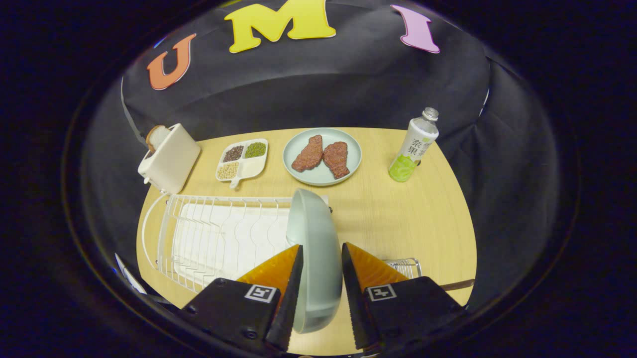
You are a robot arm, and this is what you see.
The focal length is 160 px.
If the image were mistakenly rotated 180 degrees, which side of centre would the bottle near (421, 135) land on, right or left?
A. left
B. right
A
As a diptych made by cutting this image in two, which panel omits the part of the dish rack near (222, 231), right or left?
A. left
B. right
B
